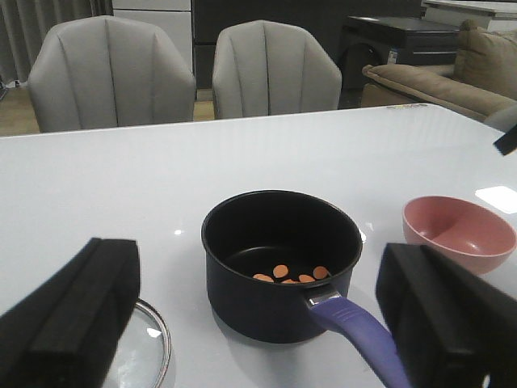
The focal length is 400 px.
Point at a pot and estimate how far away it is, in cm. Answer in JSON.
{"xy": [257, 230], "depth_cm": 50.9}
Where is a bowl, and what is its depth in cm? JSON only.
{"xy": [462, 229], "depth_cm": 55.2}
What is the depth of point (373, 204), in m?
0.645
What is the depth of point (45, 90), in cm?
113.5
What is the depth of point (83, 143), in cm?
79.6
